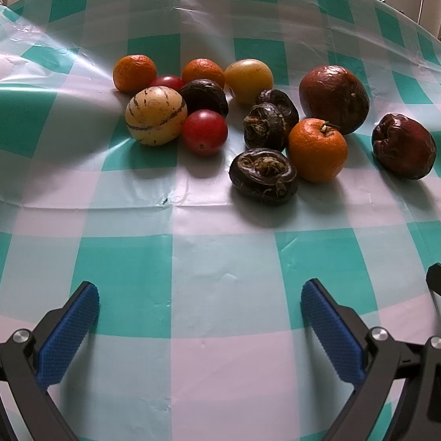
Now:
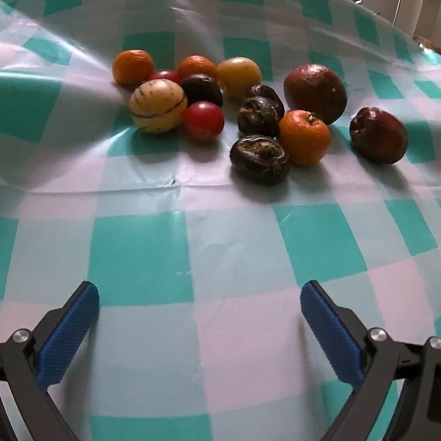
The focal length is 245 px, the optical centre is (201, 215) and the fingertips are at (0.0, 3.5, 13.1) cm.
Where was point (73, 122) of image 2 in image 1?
[67, 134]
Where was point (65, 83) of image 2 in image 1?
[60, 94]
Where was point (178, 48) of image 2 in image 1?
[185, 51]
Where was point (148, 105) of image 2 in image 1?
[142, 116]
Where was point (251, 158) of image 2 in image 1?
[251, 176]
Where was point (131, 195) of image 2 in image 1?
[121, 214]
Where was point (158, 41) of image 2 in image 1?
[163, 44]
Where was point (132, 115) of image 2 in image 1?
[128, 127]
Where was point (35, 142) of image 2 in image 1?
[28, 157]
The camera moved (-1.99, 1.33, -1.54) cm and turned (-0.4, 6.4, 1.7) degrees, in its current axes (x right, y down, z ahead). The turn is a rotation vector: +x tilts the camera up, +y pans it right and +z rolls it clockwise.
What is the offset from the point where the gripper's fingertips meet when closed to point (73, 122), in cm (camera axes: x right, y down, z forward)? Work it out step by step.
Match in image 1: (67, 134)
Lens distortion: noticeable, but triangulation still works here
With the camera's turn undone = (67, 134) rotated by (0.4, -6.4, -1.7) degrees = (26, 131)
Disparity in x = 26 - 73 = -47 px
Pixels from centre = 26 - 201 = -175 px
Depth = (focal length * move right - pixels from centre * move ahead) / disparity = (245 * (-1.99) - (-175) * (-1.54)) / (-47) = (-487.55 - 269.5) / (-47) = -757.05 / (-47) = 16.1 cm
Right of the camera ~ -9.9 cm
Down from the camera ~ -7.2 cm
From the fingertips = (right, down, depth) - fingertips = (-9.9, -7.2, 16.1) - (0.0, 3.5, 13.1) = (-9.9, -10.7, 3.0) cm
Between the fingers? no
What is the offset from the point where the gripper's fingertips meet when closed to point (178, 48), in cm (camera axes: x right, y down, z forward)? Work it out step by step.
Match in image 1: (185, 51)
Lens distortion: noticeable, but triangulation still works here
With the camera's turn undone = (185, 51) rotated by (0.4, -6.4, -1.7) degrees = (152, 47)
Disparity in x = 152 - 178 = -26 px
Pixels from centre = 152 - 201 = -49 px
Depth = (focal length * move right - pixels from centre * move ahead) / disparity = (245 * (-1.99) - (-49) * (-1.54)) / (-26) = (-487.55 - 75.46) / (-26) = -563.01 / (-26) = 21.7 cm
Right of the camera ~ -2.4 cm
Down from the camera ~ -17.9 cm
From the fingertips = (right, down, depth) - fingertips = (-2.4, -17.9, 21.7) - (0.0, 3.5, 13.1) = (-2.4, -21.4, 8.6) cm
Between the fingers? no
